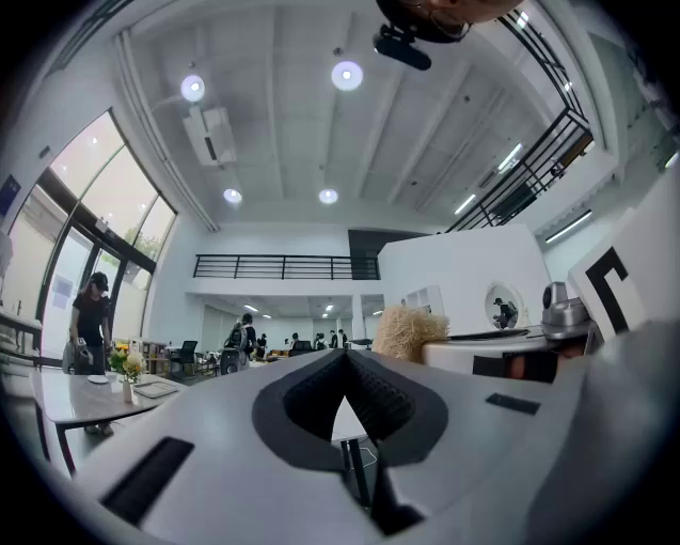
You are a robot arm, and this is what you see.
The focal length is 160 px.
Tell me if pixel (x=194, y=250) is farther away than pixel (x=392, y=222).
no
Camera-to-pixel (x=225, y=269) range? Roughly is fine. Say it as you would aloud.
four hundred thirty-seven centimetres
What distance is pixel (x=279, y=156) from the camera at? Roughly is fine. Say it as you would aloud.
three hundred ninety-six centimetres
